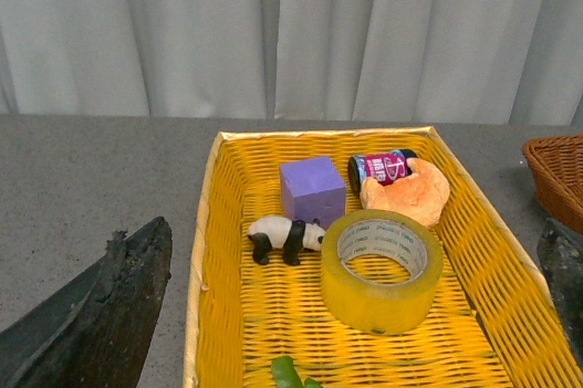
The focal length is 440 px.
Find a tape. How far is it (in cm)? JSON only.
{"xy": [371, 306], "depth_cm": 36.3}
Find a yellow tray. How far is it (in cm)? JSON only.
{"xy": [489, 345], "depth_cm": 37.6}
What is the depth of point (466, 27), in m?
0.636
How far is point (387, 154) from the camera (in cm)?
52.7
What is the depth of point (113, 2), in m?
0.589
